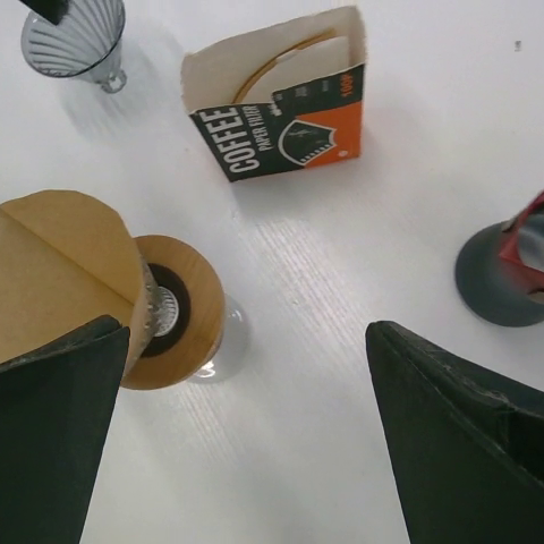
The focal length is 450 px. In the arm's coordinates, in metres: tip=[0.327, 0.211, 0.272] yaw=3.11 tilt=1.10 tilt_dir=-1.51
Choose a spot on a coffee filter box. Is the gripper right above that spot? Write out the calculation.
Coffee filter box: at (272, 95)
Spot straight below the gripper: (300, 352)
Gap right in the image: about -0.008 m
Gap up in the image: about 0.178 m
Image right, in the arm's axes = (cos(yaw), sin(yaw)) = (cos(3.11), sin(3.11)) = (-1.000, 0.032)
Image up, in the arm's axes = (-sin(yaw), cos(yaw)) = (-0.032, -1.000)
Move = gap right * image right + gap up * image up = -0.008 * (-1.000, 0.032) + 0.178 * (-0.032, -1.000) = (0.002, -0.178) m
New position = tip + move = (0.327, 0.211) + (0.002, -0.178) = (0.329, 0.033) m
Distance to move = sqrt(0.002^2 + (-0.178)^2) = 0.178 m
Lined up (within 0.02 m)? 0.178 >= 0.02, so no
